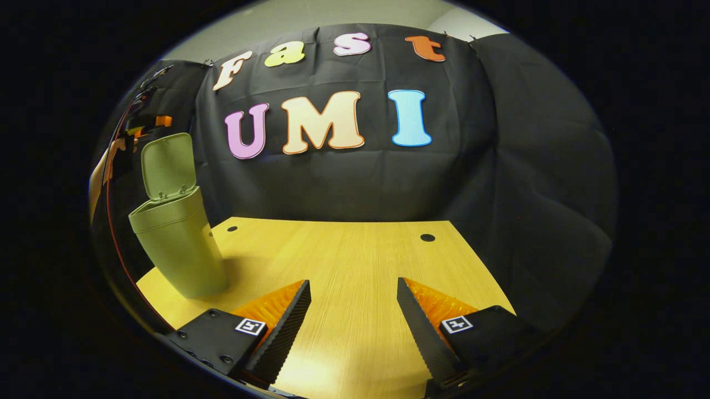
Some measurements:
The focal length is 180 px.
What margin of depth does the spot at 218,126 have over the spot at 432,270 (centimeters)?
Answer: roughly 21.7 cm
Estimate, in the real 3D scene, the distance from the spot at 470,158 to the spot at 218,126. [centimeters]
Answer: roughly 124.8 cm
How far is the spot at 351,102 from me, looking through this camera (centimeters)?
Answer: roughly 59.5 cm
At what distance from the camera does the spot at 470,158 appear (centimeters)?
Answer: roughly 62.3 cm
